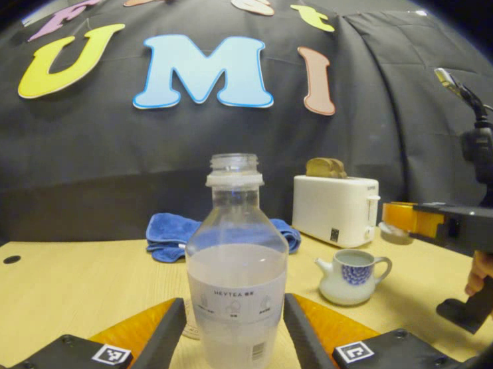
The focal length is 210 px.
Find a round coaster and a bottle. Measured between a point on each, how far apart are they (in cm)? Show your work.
Round coaster: at (192, 332), depth ≈ 20.5 cm
Bottle: at (236, 249), depth ≈ 10.7 cm
Offset across the image ≈ 14.8 cm
Depth offset = 20.5 - 10.7 = 9.8 cm
Distance = √(offset across the image² + depth offset²) = √(14.8² + 9.8²) = 17.8 cm
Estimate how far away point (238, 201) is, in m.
0.110
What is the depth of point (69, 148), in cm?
41.4
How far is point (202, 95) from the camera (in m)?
0.476
